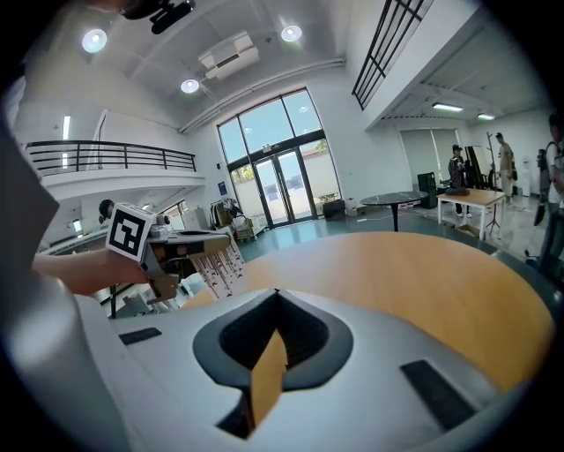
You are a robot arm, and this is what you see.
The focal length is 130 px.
For this image, determine the depth of the spot at pixel (323, 149). (in m) Return JSON.
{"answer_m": 3.45}
Estimate depth: the spot at pixel (180, 192). (in m) Return JSON.
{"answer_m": 4.40}
whats closer to the camera the spot at pixel (281, 202) or the spot at pixel (360, 225)
Return JSON.
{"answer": "spot at pixel (360, 225)"}
How far does the camera sit from the spot at pixel (277, 239)? (in m) Return JSON.
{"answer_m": 3.27}
Tell me how far into the scene the spot at pixel (400, 266) sits, measured from the camera. (in m) Return JSON.
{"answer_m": 0.27}
